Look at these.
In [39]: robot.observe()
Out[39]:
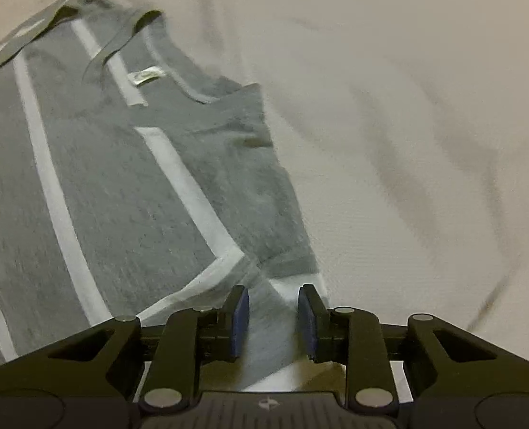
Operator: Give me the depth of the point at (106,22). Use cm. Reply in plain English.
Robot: 26.3 centimeters or so.
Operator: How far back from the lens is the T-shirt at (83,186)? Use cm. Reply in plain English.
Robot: 18.6 centimeters or so.
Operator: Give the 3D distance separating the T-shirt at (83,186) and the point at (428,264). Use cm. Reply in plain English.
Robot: Around 19.6 centimeters, point to point.
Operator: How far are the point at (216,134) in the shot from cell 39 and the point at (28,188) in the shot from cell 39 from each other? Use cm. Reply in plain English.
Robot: Around 12.5 centimeters, point to point.
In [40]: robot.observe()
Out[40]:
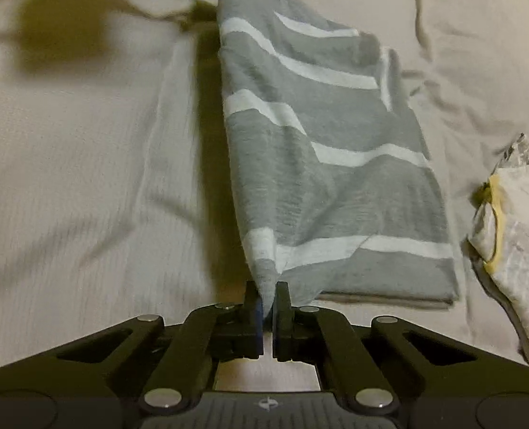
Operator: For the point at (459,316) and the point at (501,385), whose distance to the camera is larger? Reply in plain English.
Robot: The point at (459,316) is the more distant one.
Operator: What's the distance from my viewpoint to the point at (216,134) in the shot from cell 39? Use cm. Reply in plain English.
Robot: 19.9 centimeters, roughly.
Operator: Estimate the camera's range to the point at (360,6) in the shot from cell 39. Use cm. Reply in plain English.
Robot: About 26.9 centimeters from the camera.
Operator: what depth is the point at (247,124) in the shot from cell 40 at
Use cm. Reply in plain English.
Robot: The camera is 17.8 centimeters from the point at (247,124) in the shot from cell 40.
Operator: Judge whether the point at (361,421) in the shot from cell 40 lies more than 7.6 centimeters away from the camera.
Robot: no
